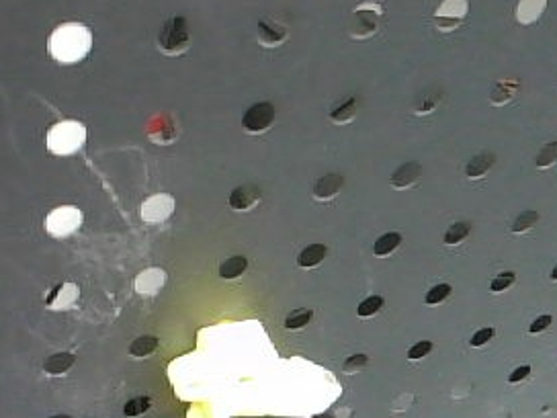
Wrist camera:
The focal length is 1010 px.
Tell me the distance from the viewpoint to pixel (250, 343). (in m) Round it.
0.19 m
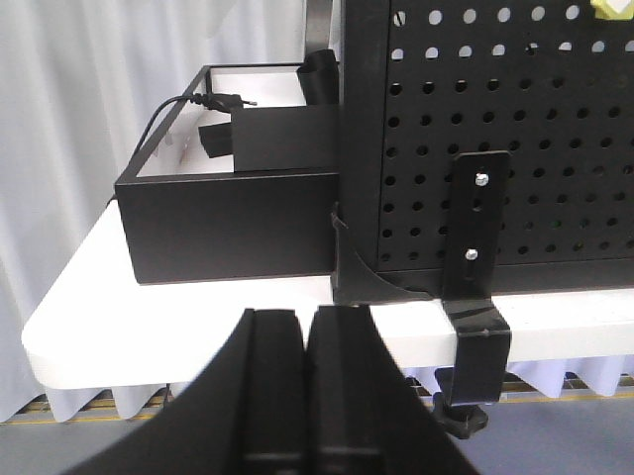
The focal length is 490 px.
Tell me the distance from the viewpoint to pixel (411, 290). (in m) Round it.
0.29 m
